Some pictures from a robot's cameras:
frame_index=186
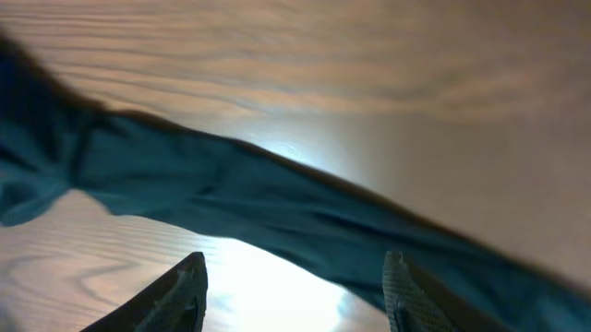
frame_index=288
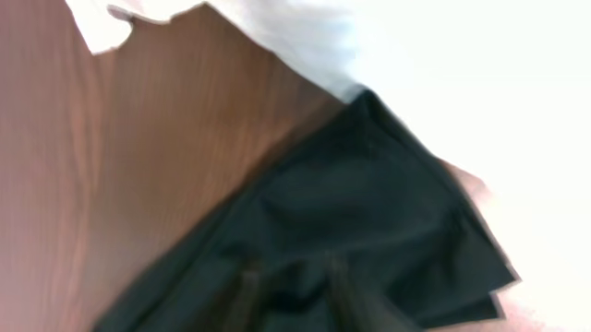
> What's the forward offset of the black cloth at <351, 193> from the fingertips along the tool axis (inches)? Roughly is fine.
Along the gripper's pointing direction, the black cloth at <351, 193> lies ahead of the fingertips by 3 inches.
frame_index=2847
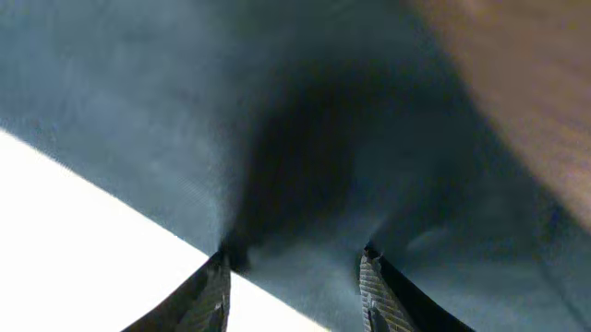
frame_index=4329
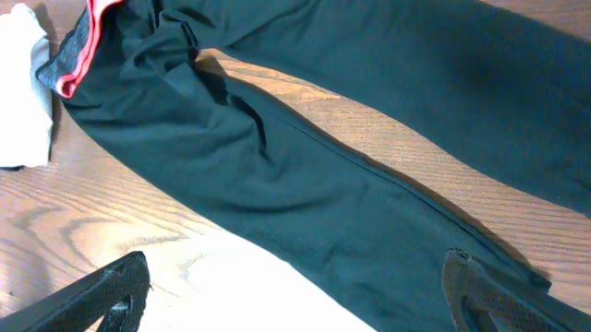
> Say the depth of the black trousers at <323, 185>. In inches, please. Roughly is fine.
The black trousers at <323, 185> lies at roughly 12 inches from the camera.
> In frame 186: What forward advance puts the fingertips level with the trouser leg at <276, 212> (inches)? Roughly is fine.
Depth-wise, along the approach, the trouser leg at <276, 212> lies in front of the fingers by 7 inches.
